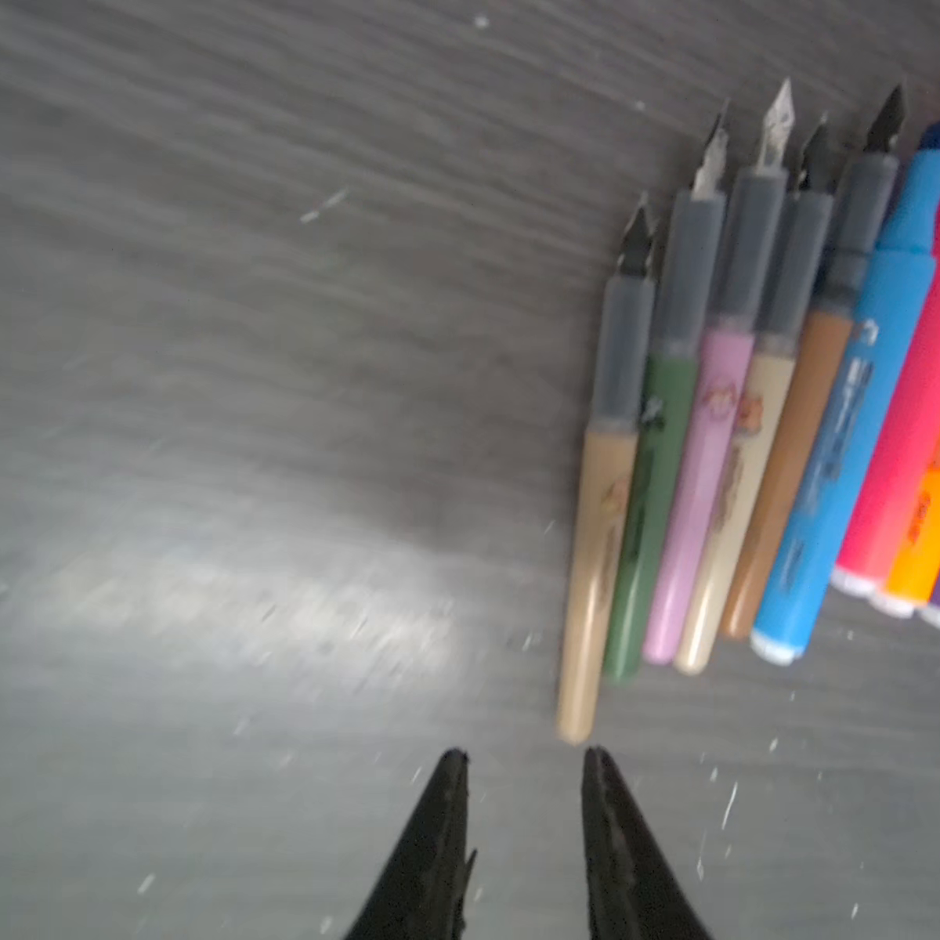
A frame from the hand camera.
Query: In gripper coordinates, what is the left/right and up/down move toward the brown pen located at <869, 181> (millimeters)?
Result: Shift 70 mm right and 90 mm up.
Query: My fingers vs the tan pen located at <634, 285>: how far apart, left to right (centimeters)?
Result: 1.9 cm right, approximately.
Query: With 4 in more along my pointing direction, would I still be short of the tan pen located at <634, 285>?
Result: No
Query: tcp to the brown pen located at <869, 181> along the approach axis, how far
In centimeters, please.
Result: 6.6 cm forward.
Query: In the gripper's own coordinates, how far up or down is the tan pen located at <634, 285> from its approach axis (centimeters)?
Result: Shift 7.1 cm up.
